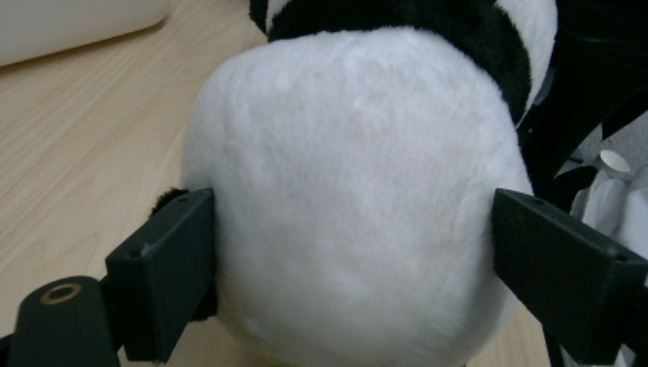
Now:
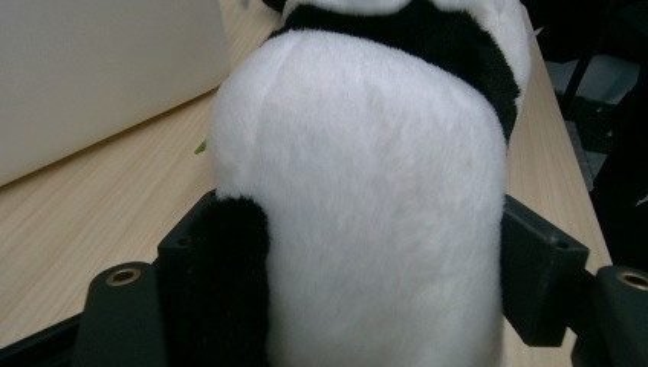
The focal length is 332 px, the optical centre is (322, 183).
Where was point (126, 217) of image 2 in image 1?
[36, 151]
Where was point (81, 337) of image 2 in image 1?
on the gripper
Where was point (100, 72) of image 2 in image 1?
out of view
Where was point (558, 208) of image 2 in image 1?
hidden
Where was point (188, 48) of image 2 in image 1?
out of view
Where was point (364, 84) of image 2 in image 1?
moved
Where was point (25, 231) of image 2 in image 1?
out of view
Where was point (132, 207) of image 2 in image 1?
[44, 140]
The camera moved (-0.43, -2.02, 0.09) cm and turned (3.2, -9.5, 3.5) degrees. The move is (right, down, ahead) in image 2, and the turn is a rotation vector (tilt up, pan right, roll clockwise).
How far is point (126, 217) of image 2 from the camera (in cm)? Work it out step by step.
Match in image 1: (36, 151)
Lens distortion: small
Without the rotation = (36, 151) rotated by (-3.2, 9.5, -3.5) degrees = (120, 186)
Shift in y = 186 - 217 = -31 px
Pixels from centre = 186 - 183 = 3 px
Depth = (focal length * move down - pixels from centre * move ahead) / shift = (332 * (-2.02) - 3 * 0.09) / (-31) = (-670.64 - 0.27) / (-31) = -670.91 / (-31) = 21.6 cm
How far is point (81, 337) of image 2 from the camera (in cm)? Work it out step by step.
Match in image 1: it moves with the camera, so can't triangulate
Depth ~ 5.2 cm
